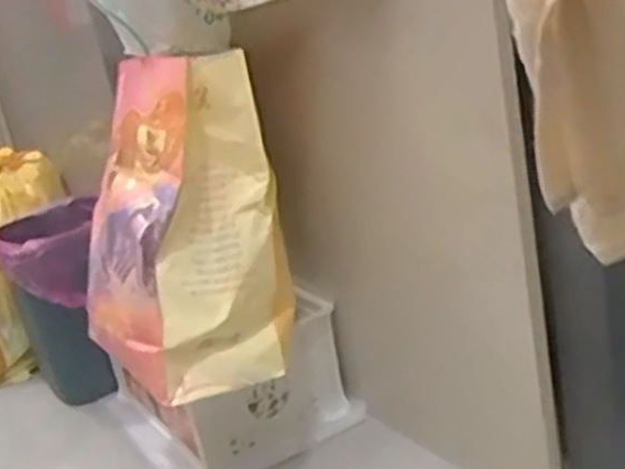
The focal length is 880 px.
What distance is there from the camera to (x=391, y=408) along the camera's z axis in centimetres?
108.2

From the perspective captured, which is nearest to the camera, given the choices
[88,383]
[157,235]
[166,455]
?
[157,235]

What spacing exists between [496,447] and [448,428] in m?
0.061

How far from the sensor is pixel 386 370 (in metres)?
1.072

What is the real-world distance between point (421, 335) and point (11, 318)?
639 millimetres

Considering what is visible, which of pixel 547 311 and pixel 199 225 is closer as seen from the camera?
pixel 547 311

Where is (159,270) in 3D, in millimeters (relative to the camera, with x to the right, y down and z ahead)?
(-152, 35, 873)

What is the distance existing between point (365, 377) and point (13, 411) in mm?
534

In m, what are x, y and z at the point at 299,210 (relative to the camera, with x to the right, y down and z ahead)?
(-0.015, -0.027, 1.022)

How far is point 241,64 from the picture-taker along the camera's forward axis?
861 millimetres

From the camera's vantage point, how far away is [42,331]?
48.17 inches

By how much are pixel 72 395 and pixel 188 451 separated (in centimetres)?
29.7

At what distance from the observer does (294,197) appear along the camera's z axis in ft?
3.333

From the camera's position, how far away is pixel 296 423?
105.9 centimetres

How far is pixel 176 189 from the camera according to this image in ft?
2.856

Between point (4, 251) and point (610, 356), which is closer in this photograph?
point (610, 356)

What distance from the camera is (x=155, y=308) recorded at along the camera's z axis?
0.870 m

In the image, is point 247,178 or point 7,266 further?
point 7,266

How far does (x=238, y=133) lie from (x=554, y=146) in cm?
52.8

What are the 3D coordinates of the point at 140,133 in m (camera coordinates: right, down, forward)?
(-0.176, -0.103, 0.897)

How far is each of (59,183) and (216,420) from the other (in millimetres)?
564

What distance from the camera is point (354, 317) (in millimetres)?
1057

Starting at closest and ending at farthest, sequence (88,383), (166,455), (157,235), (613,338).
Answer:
(613,338) < (157,235) < (166,455) < (88,383)
